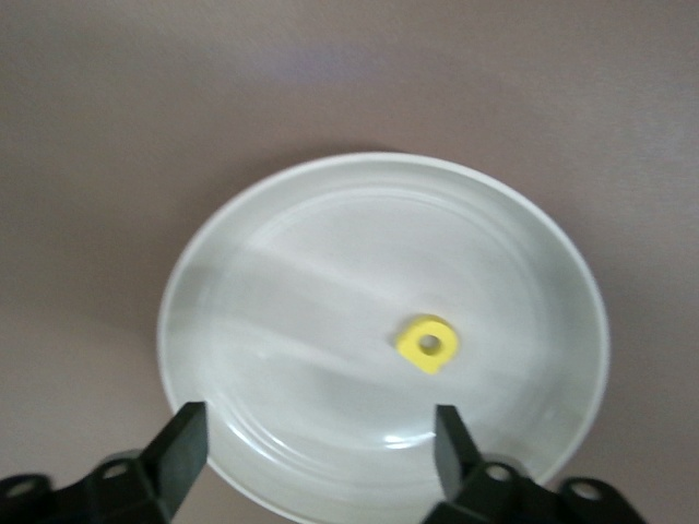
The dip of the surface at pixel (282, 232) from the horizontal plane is 21 degrees.
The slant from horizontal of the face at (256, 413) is 14 degrees.
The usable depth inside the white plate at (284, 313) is 2.1 centimeters.
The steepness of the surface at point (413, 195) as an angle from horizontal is 30 degrees.
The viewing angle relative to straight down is 20 degrees.
